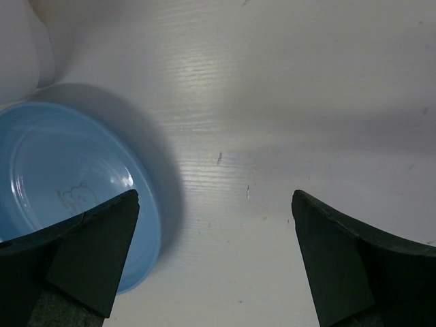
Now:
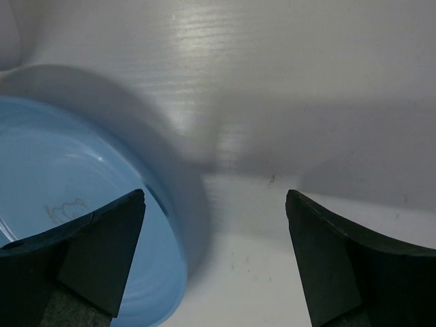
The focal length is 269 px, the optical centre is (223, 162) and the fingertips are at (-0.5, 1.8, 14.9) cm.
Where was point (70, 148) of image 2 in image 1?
[84, 143]
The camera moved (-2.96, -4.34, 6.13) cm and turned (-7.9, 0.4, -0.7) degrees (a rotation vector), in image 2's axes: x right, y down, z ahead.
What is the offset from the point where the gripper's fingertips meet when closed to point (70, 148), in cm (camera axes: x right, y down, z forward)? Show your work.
In image 1: (84, 143)
Lens distortion: small
With the camera's turn undone = (84, 143) rotated by (7.9, -0.4, 0.7) degrees = (79, 103)
Shift in y = 103 - 148 = -45 px
Pixels from centre = 103 - 162 = -59 px
Depth = (focal length * move down - pixels from centre * move ahead) / shift = (269 * (-4.34) - (-59) * 6.13) / (-45) = (-1167.46 - (-361.67)) / (-45) = -805.79 / (-45) = 17.9 cm
Right of the camera: about -10.3 cm
Down from the camera: about -0.9 cm
From the fingertips = (right, down, depth) - fingertips = (-10.3, -0.9, 17.9) - (-0.5, 1.8, 14.9) = (-9.8, -2.7, 3.0) cm
Is that point where the fingertips would close? no
